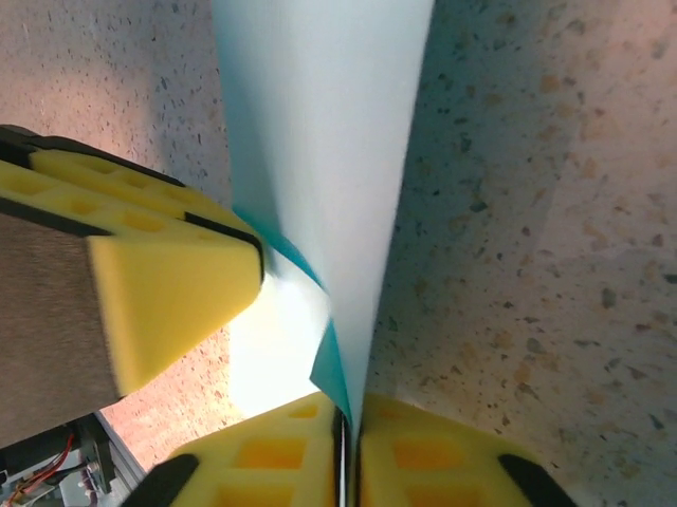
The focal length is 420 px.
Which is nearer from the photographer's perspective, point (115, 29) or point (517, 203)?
point (517, 203)

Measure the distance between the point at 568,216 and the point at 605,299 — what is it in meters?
0.015

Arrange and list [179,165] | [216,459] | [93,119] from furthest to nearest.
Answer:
[93,119]
[179,165]
[216,459]

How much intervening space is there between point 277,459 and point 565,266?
0.059m

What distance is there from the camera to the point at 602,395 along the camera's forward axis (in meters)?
0.070

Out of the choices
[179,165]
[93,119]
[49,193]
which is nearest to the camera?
[49,193]

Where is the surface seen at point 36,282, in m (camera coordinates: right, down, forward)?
(-0.055, 0.004, 0.074)

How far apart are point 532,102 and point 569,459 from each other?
65 millimetres

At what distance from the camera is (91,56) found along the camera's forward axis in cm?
19.5

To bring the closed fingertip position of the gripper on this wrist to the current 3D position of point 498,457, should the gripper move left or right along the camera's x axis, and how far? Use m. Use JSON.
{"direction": "right", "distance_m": 0.022}

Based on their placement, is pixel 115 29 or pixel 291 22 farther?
pixel 115 29

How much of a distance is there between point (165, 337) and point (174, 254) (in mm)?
18

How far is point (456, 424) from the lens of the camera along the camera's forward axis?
0.236 ft

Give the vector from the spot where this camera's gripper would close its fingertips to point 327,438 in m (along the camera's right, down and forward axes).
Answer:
(-0.003, -0.005, -0.026)

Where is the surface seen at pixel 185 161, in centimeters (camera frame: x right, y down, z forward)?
(-5.7, -3.6, 15.3)

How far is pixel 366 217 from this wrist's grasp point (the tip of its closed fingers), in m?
0.044

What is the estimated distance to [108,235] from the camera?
7.7 cm

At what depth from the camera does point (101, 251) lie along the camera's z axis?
75 millimetres

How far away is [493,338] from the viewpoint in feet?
0.268

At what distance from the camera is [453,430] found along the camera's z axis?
2.76 inches

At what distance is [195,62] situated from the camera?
134mm

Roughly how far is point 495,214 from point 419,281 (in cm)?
2.3

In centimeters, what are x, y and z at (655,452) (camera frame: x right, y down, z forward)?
(5.1, 3.1, 6.6)

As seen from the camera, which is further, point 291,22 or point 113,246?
point 291,22

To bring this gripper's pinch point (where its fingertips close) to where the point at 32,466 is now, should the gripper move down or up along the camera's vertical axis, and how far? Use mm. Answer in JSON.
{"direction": "down", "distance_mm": 160}

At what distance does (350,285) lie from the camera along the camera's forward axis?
0.100 metres
